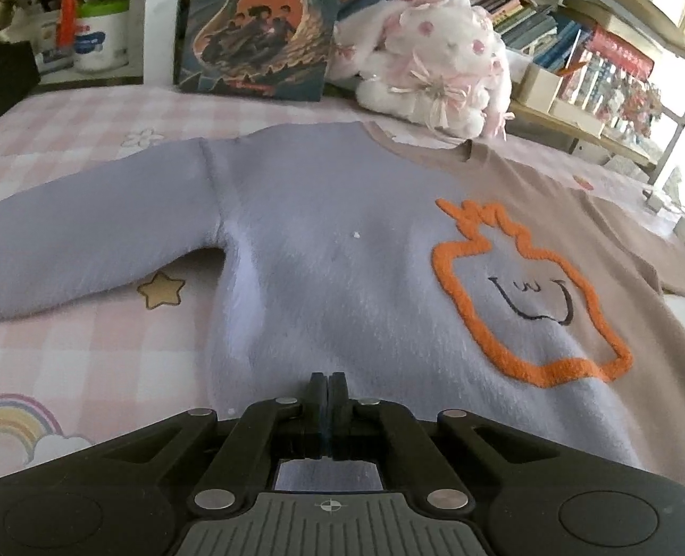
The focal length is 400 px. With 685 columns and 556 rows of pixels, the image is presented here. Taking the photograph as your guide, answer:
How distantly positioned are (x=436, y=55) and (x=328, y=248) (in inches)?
11.61

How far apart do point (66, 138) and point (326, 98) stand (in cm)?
28.6

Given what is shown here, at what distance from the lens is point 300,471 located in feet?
0.44

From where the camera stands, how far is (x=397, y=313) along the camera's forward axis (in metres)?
0.20

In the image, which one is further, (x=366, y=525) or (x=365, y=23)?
(x=365, y=23)

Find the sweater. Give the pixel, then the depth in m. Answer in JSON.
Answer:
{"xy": [331, 260], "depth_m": 0.215}

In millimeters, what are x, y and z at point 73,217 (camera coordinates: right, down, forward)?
(-171, -40, 210)

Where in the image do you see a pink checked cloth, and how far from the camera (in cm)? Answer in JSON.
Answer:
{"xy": [39, 345], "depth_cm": 14.6}

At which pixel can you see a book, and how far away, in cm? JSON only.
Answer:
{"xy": [262, 6], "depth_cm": 34.0}

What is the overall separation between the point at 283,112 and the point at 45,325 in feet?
1.01

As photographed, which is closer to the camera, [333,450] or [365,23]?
[333,450]

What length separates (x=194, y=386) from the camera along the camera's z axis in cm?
15.6

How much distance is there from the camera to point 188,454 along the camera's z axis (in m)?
0.07

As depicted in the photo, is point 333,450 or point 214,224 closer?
point 333,450

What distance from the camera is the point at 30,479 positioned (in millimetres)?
50

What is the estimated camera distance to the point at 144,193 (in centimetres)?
22.7

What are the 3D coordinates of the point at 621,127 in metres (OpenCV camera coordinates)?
(0.544, -0.295, 0.594)

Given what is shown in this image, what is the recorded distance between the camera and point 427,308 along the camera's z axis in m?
0.21

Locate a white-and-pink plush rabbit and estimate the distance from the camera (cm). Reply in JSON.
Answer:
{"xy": [432, 59], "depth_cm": 37.9}

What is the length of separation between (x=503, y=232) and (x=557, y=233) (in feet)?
0.23

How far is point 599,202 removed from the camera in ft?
1.31
